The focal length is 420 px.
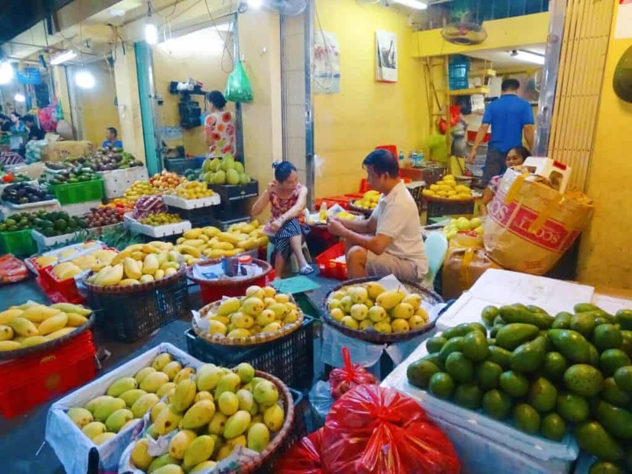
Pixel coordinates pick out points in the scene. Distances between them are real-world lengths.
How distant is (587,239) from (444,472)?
7.09ft

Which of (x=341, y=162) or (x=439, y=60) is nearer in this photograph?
(x=341, y=162)

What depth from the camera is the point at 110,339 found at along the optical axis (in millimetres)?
3146

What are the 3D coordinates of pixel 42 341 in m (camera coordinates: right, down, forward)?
(-1.51, 0.58, 2.31)

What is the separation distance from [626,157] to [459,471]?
2194mm

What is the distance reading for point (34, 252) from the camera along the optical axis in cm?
503

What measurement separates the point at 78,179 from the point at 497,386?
6.38m

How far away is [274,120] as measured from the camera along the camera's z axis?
5020 millimetres

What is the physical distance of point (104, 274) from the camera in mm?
2953

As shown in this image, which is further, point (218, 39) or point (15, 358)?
point (218, 39)

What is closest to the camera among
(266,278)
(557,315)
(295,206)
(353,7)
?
(557,315)

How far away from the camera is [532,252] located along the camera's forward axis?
2705 mm

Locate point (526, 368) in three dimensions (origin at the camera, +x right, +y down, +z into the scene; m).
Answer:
(0.62, 0.38, 1.23)

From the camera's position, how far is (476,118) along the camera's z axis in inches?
343

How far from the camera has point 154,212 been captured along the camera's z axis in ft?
16.7

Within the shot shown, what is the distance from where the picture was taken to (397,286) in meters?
2.41

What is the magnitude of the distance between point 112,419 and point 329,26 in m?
5.35

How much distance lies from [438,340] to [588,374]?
0.45 meters

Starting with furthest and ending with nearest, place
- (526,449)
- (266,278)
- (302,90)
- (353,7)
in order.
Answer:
(353,7) > (302,90) > (266,278) > (526,449)

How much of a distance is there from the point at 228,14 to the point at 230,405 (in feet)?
15.8

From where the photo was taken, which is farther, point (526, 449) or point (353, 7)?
point (353, 7)

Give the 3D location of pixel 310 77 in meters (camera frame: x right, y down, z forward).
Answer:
(-0.06, -1.83, 4.83)

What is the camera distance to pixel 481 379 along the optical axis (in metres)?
1.29
